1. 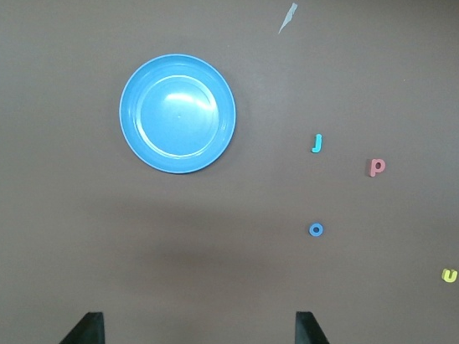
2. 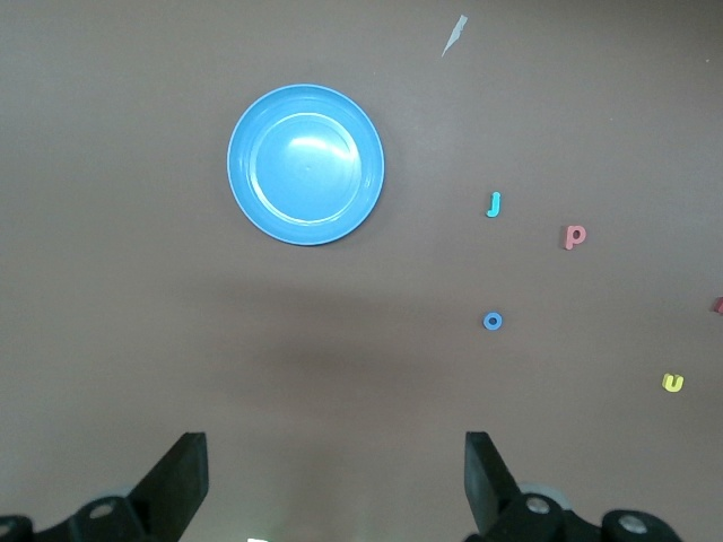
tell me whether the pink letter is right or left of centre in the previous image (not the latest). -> Right
